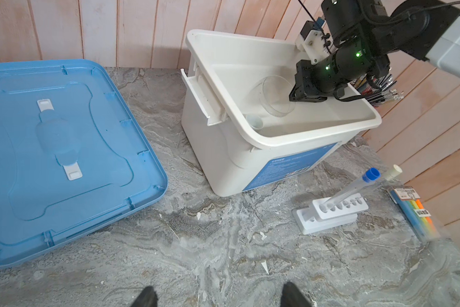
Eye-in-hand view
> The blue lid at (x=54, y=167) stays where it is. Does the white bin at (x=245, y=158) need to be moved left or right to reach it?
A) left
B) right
A
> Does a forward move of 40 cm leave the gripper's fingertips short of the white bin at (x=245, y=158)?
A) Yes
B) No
B
